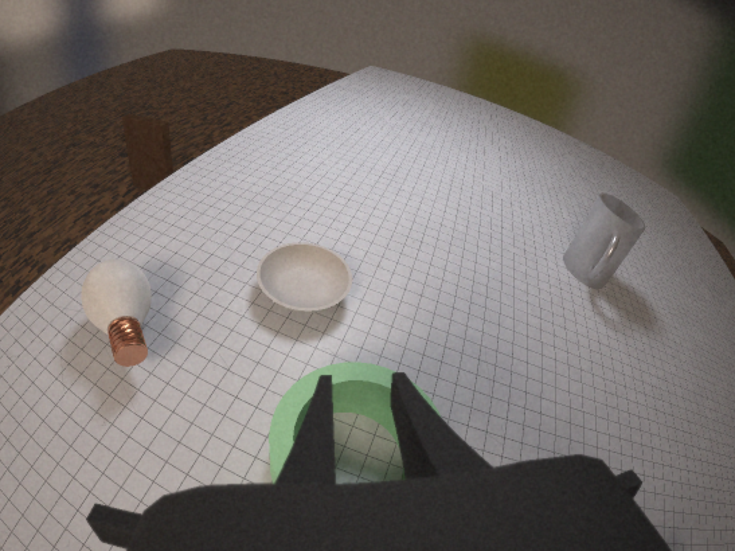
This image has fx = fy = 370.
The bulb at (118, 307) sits 21.1 centimetres from the camera.
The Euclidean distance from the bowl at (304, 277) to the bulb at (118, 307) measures 16.3 centimetres.
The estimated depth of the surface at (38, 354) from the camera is 20.6 centimetres.
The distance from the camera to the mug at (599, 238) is 38.6 centimetres.
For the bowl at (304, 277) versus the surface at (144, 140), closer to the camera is the bowl at (304, 277).
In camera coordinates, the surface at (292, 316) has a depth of 29.8 centimetres.
